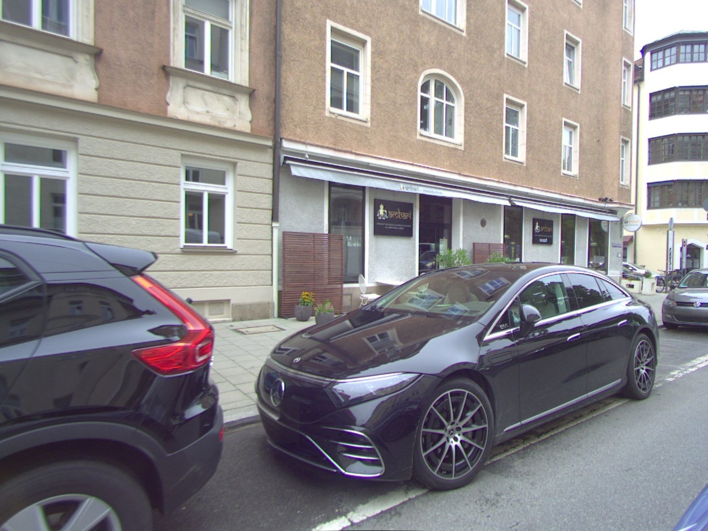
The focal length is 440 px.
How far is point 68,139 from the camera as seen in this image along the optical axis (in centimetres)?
769

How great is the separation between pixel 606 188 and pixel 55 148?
19.8 meters

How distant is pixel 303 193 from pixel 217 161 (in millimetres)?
1950

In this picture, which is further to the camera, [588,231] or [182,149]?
[588,231]

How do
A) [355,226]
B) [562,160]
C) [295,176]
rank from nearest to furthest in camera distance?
[295,176] → [355,226] → [562,160]

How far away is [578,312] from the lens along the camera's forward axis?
156 inches

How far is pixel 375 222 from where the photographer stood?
11410 millimetres

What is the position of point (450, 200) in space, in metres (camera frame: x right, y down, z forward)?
(3.03, -1.94, 13.52)

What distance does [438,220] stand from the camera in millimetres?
14649

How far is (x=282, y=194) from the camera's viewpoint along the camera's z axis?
9.85 m

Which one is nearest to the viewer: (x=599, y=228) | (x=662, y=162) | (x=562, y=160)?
(x=562, y=160)

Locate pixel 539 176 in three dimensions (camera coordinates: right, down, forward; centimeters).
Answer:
(682, -315, 1582)

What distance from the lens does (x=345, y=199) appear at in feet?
46.2

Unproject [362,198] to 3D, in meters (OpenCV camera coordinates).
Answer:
(0.22, -1.69, 11.39)

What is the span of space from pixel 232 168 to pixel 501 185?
894cm

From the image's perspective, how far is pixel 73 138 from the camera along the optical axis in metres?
7.65

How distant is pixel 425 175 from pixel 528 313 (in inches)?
330

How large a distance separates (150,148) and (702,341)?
10934 mm

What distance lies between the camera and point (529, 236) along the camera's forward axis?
51.0 ft

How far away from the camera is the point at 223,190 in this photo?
30.5ft

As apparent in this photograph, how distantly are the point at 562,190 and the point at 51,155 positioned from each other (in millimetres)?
16146

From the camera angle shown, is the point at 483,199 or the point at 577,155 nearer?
the point at 483,199

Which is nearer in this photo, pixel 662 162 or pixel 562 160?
pixel 562 160
